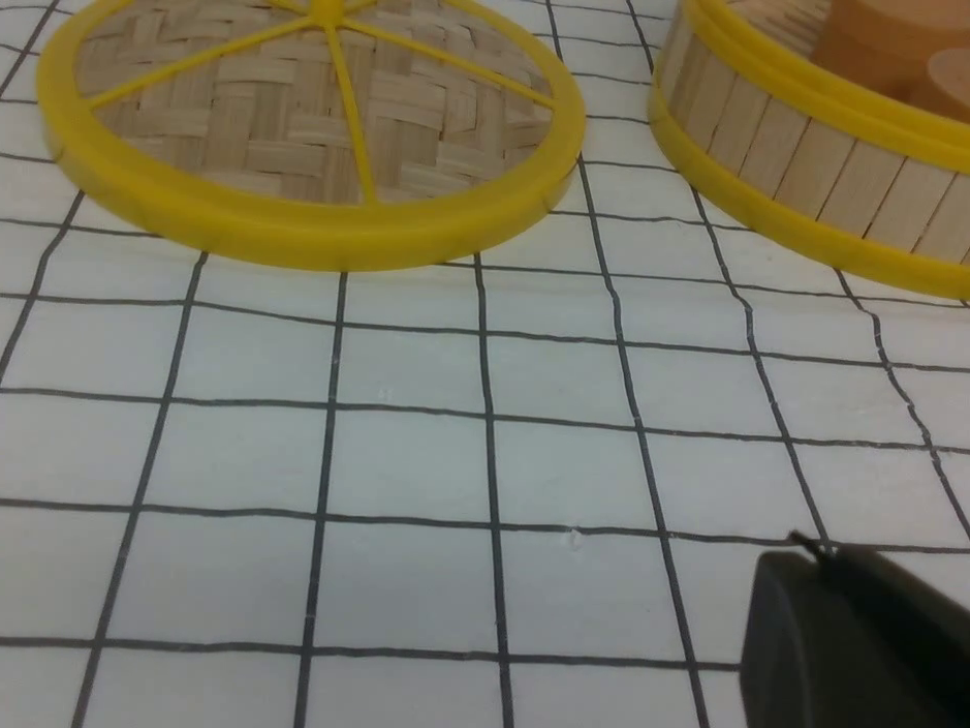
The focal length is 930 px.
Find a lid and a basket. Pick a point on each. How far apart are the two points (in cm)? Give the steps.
Lid: at (312, 115), depth ≈ 36.0 cm
Basket: at (823, 155), depth ≈ 35.9 cm
Gap across the image ≈ 19.7 cm
Depth gap = 36.0 − 35.9 = 0.1 cm
Distance = √(gap across the image² + depth gap²) = √(19.7² + 0.1²) = 19.7 cm
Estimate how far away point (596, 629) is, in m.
0.250
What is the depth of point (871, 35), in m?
0.386
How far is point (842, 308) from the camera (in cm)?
36.6
